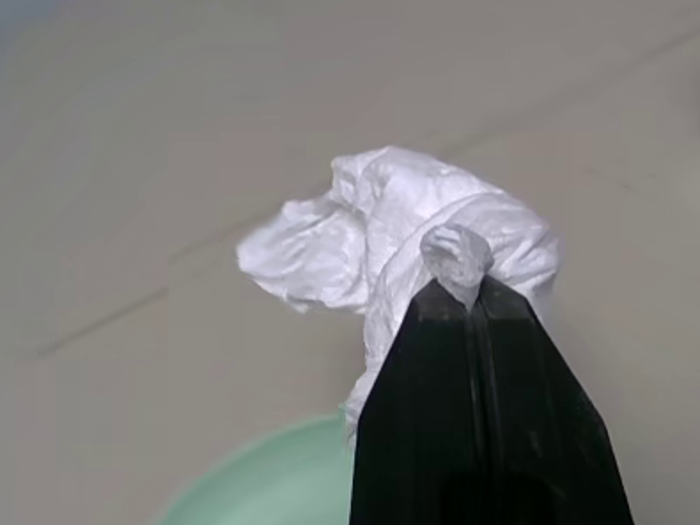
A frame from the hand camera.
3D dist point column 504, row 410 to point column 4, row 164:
60.0 cm
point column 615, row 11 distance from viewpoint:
40.1 cm
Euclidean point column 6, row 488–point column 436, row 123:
29.0 cm
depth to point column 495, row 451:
8.1 cm
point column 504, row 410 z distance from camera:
8.5 cm
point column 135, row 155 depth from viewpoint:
51.3 cm
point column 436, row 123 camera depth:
39.9 cm
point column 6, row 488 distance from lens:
34.7 cm
